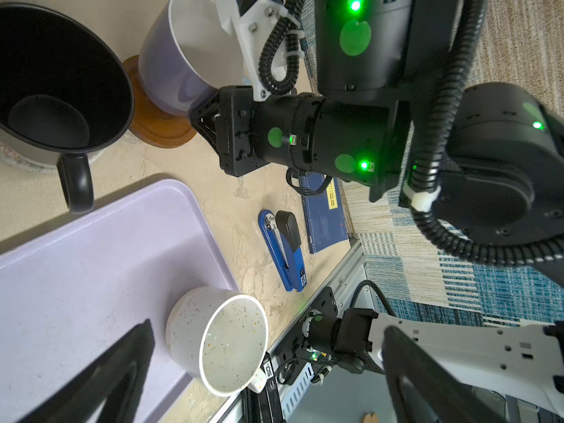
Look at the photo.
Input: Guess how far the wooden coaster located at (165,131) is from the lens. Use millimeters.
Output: 298 mm
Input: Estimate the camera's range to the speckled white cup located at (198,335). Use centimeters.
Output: 22.3 cm
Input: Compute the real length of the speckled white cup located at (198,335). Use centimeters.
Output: 11.4 cm
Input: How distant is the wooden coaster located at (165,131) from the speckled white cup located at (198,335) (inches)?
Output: 8.8 in
